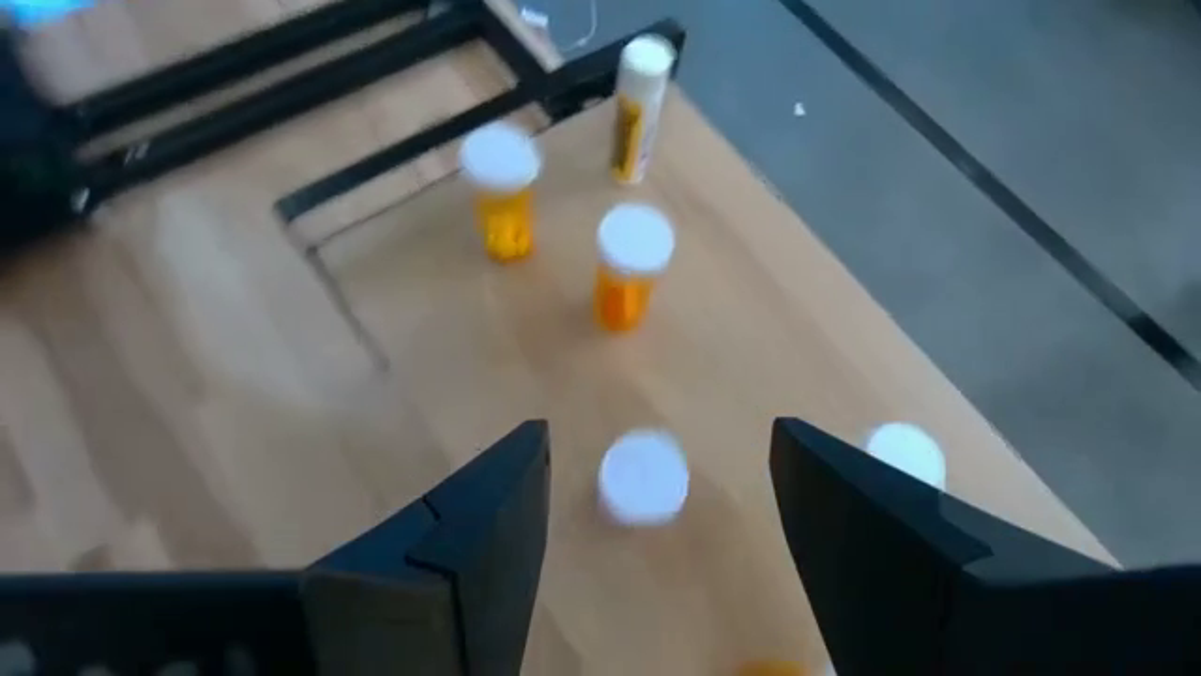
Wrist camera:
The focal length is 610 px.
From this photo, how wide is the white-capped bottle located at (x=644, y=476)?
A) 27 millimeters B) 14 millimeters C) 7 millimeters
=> A
